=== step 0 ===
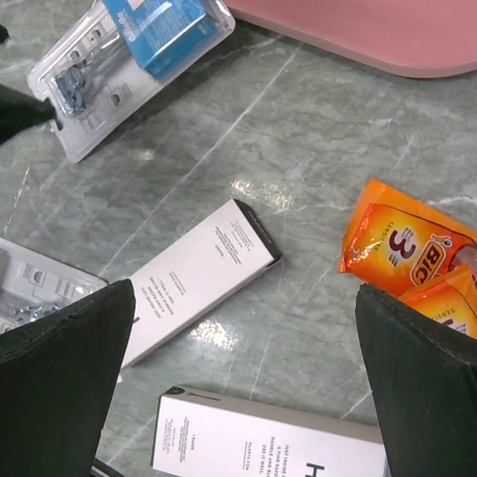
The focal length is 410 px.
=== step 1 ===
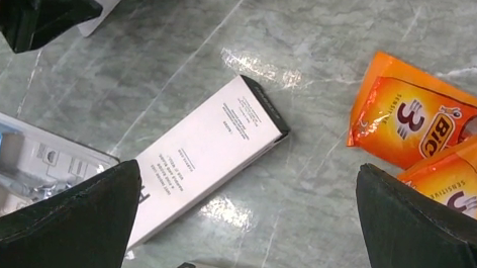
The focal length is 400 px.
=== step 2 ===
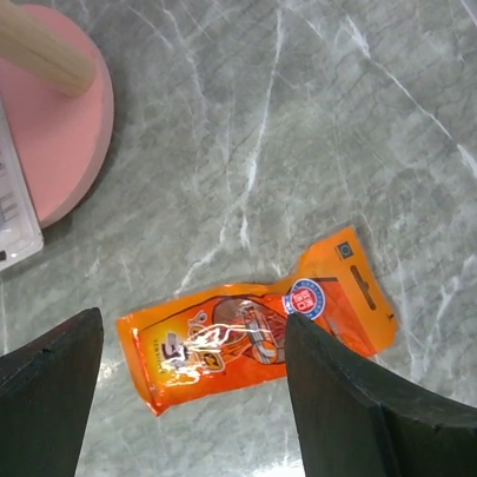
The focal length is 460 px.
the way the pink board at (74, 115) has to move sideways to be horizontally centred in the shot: right.
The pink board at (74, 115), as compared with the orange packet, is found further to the left in the image.
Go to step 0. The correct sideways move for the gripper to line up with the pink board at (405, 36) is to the right.
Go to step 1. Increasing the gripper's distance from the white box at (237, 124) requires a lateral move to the right.
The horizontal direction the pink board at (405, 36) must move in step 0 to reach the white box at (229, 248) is left.
